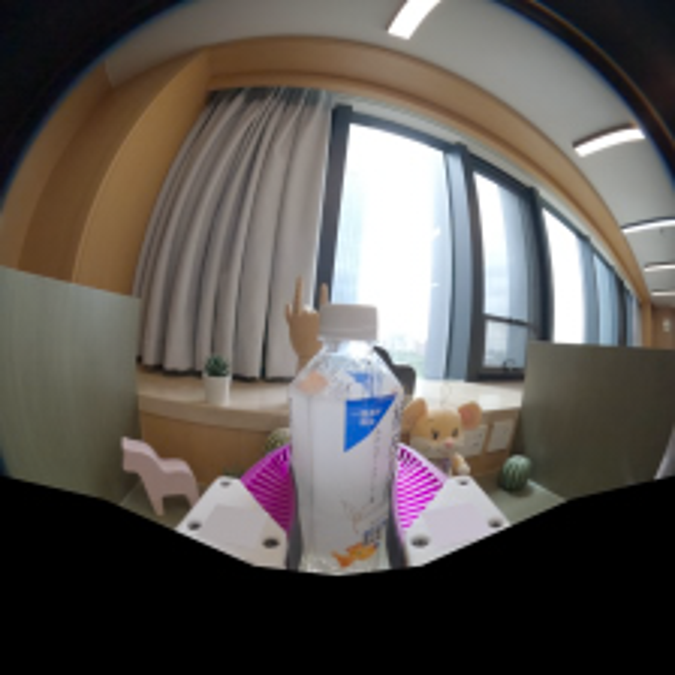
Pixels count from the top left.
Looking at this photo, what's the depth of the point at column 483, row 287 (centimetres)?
About 117.7 cm.
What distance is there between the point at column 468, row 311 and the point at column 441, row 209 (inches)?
Somewhere around 23.6 in.
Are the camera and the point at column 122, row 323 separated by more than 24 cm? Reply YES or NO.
YES
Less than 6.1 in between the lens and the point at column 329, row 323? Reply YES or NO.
YES
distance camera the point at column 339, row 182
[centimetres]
Its depth is about 101.7 cm.
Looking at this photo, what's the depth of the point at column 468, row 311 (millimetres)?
It's about 1166 mm away.
